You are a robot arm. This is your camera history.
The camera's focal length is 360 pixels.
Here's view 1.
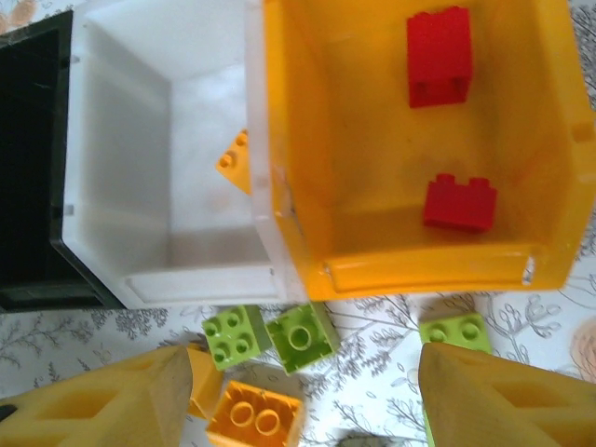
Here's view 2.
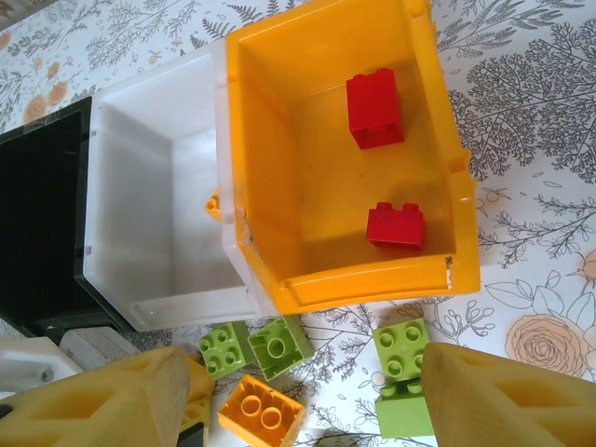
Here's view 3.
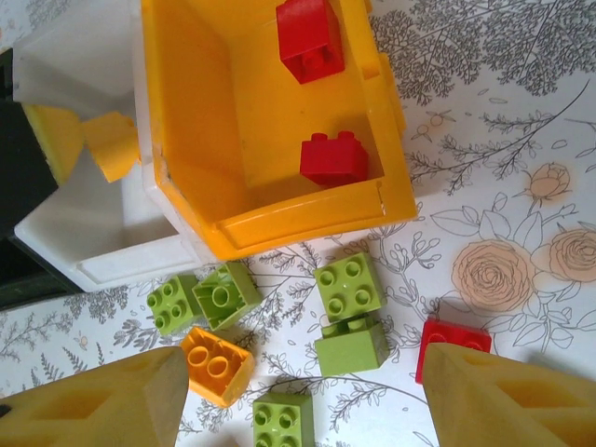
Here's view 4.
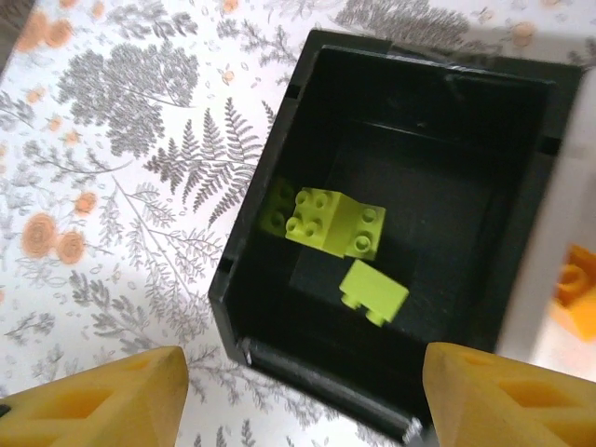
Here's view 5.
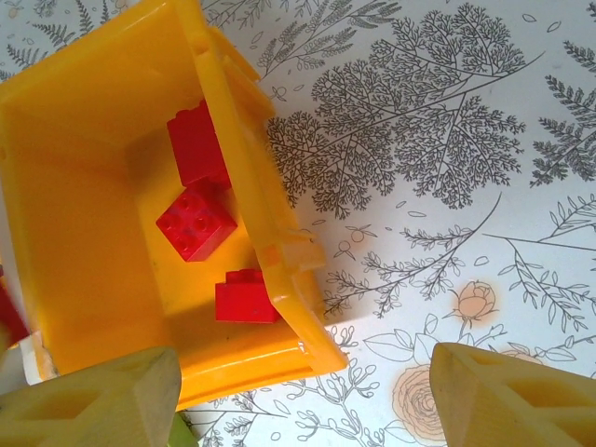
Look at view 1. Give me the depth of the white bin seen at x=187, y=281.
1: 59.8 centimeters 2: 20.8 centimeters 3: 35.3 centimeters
2
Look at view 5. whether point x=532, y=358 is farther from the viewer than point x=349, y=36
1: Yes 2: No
2
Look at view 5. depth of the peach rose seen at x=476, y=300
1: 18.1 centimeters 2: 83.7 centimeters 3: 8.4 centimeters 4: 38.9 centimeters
1
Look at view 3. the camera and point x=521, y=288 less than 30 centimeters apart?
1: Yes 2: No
1
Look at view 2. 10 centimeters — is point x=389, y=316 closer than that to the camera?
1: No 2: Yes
1
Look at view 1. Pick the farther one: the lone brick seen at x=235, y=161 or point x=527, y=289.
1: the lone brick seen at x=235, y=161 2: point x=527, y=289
1
